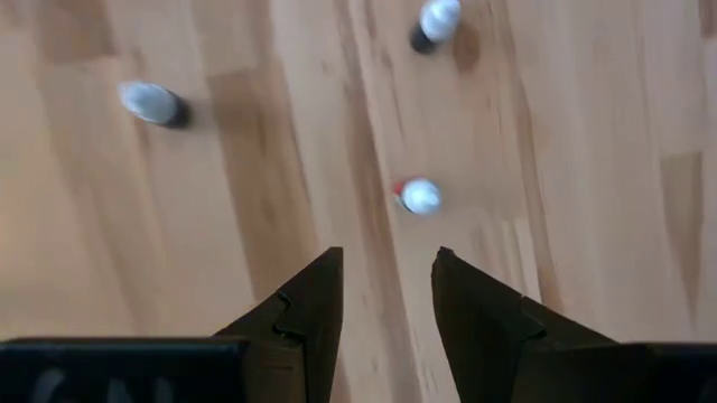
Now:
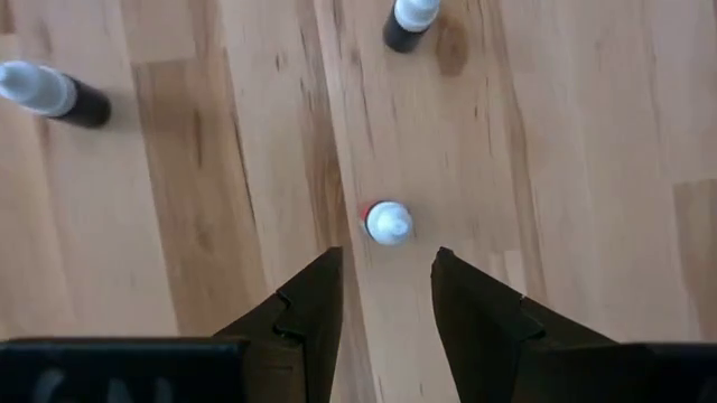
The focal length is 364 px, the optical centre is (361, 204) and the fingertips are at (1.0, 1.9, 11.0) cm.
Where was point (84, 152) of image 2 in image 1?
[174, 151]
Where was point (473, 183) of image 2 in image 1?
[487, 162]
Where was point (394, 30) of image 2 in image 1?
[419, 37]
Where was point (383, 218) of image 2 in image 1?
[416, 192]
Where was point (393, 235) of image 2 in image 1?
[427, 206]
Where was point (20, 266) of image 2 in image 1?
[130, 245]
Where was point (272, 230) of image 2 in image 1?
[324, 208]
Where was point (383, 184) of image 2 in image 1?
[414, 164]
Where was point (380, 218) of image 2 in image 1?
[413, 193]
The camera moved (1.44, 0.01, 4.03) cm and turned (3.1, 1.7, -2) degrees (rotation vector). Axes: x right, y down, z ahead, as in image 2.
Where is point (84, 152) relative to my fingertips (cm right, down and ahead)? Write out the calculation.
Same point in image 1: (174, 151)
Lens distortion: small
With the camera's turn undone = (174, 151) rotated by (-3.1, -1.7, 2) degrees = (163, 164)
Parallax in x = 163 − 84 = 79 px
Pixels from centre = 163 − 361 = -198 px
Depth = (focal length × move right − pixels from centre × move ahead) ÷ parallax = (364 × 1.44 − (-198) × 4.03) ÷ 79 = (524.16 − (-797.94)) ÷ 79 = 1322.1 ÷ 79 = 16.7 cm
Right of the camera ≈ -12.9 cm
Down from the camera ≈ -2.4 cm
Offset = (right, down, depth) − fingertips = (-12.9, -2.4, 16.7) − (1.0, 1.9, 11.0) = (-13.9, -4.3, 5.7) cm
Would closing now pinch that exact spot? no
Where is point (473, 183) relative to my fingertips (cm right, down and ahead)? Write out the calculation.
Same point in image 1: (487, 162)
Lens distortion: small
With the camera's turn undone = (487, 162) rotated by (-3.1, -1.7, 2) degrees = (476, 186)
Parallax in x = 476 − 473 = 3 px, too small to triangulate
Depth ≈ 18.6 cm
Right of the camera = (x − centre x) × depth ÷ focal length = (473 − 361) × 18.6 ÷ 364 = 5.7 cm
Down from the camera = (y − centre y) × depth ÷ focal length = (183 − 204) × 18.6 ÷ 364 = -1.1 cm
Offset = (right, down, depth) − fingertips = (5.7, -1.1, 18.6) − (1.0, 1.9, 11.0) = (4.7, -3.0, 7.6) cm
Would closing now pinch that exact spot? no
